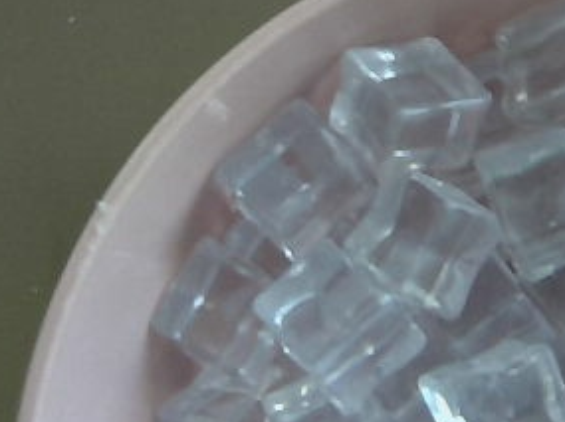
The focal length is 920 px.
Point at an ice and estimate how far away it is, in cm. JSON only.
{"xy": [407, 104], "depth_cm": 18.0}
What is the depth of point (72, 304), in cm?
15.5
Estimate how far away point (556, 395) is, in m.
0.185
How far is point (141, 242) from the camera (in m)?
0.170
